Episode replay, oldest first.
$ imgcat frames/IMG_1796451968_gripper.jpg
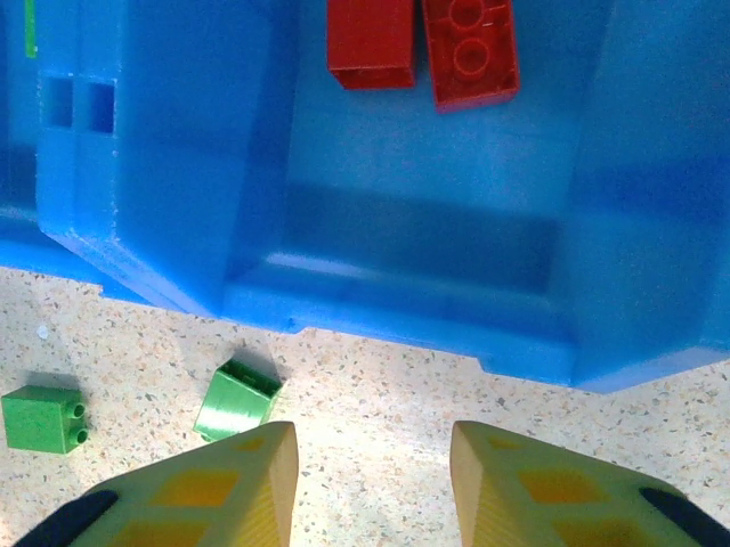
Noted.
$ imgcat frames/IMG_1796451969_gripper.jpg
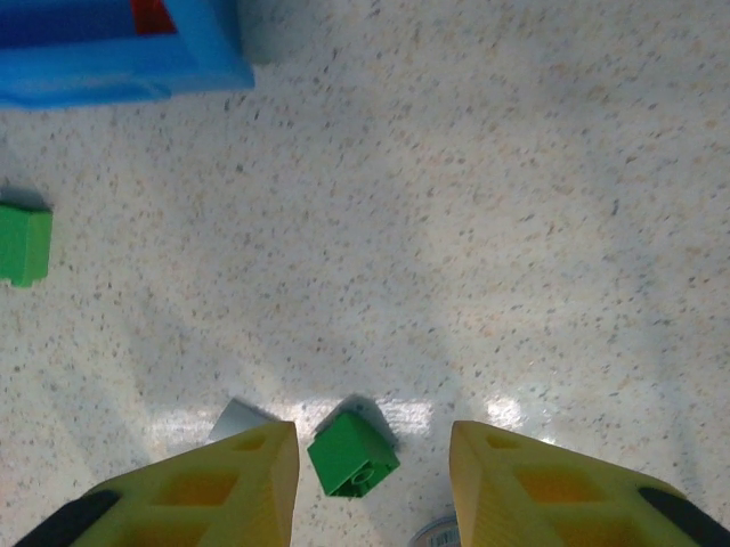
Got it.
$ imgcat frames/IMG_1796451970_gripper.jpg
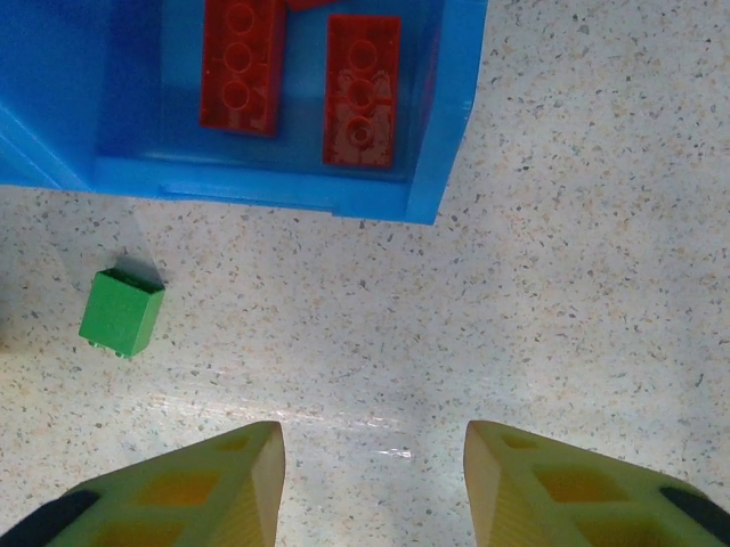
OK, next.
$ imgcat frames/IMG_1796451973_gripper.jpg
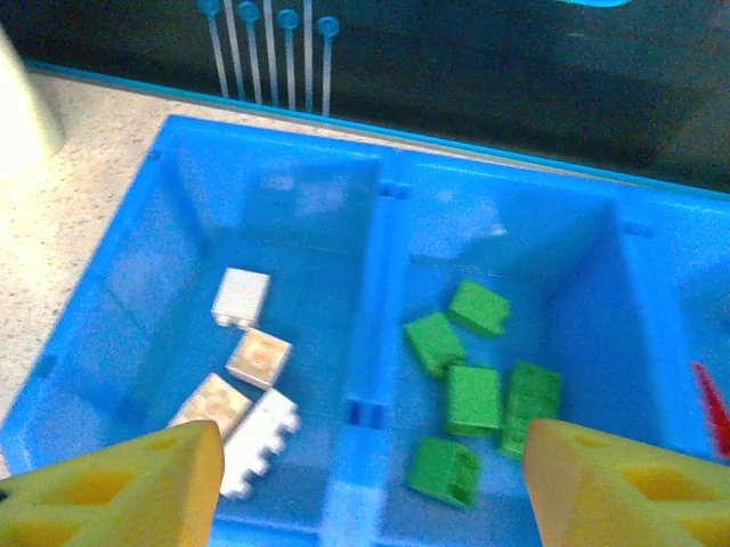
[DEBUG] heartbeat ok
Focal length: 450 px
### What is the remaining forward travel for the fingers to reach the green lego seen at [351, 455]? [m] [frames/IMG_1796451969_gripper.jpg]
0.095 m

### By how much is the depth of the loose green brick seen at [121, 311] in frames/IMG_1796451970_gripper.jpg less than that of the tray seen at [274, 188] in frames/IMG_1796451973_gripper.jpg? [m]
0.091 m

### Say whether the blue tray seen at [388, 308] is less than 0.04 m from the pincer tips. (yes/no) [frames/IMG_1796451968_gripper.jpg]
No

